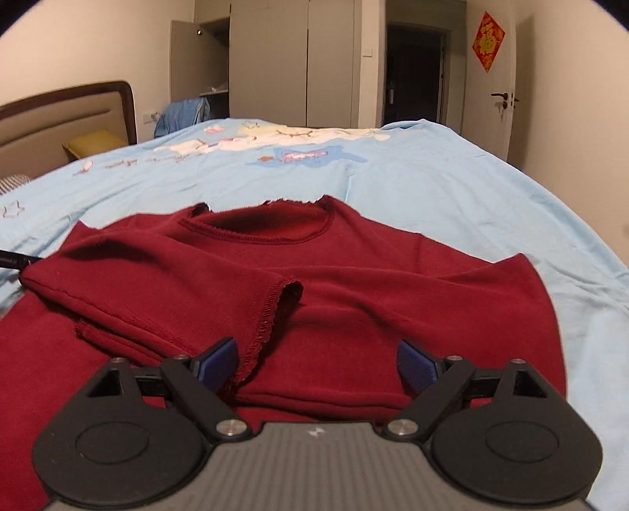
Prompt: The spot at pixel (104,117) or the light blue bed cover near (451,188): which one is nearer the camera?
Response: the light blue bed cover near (451,188)

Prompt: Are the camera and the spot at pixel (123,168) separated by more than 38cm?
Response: yes

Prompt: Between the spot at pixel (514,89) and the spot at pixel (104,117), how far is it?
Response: 283.6cm

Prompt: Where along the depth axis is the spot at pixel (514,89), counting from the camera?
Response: 132.0cm

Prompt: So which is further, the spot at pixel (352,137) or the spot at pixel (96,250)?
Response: the spot at pixel (352,137)

